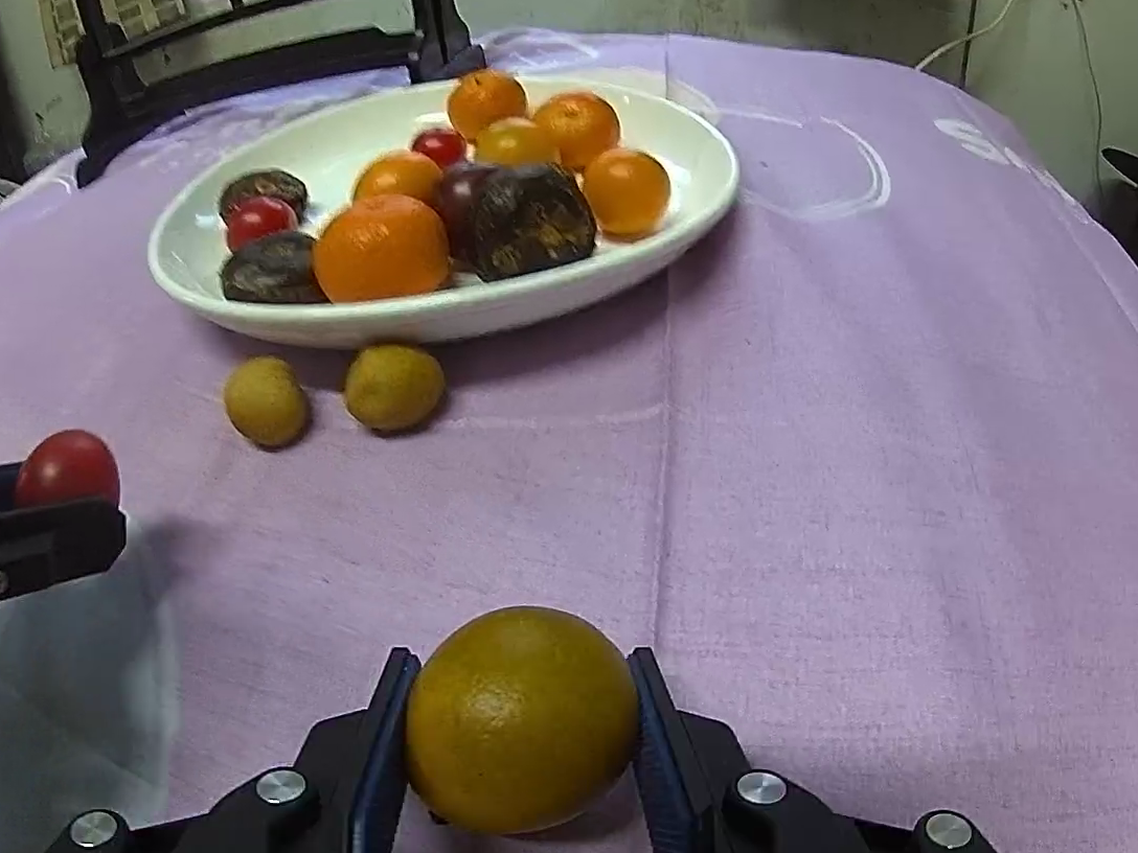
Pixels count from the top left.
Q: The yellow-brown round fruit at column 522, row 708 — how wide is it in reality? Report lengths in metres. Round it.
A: 0.04 m
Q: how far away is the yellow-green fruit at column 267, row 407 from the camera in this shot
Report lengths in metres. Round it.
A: 0.18 m
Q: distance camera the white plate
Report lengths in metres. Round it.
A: 0.31 m
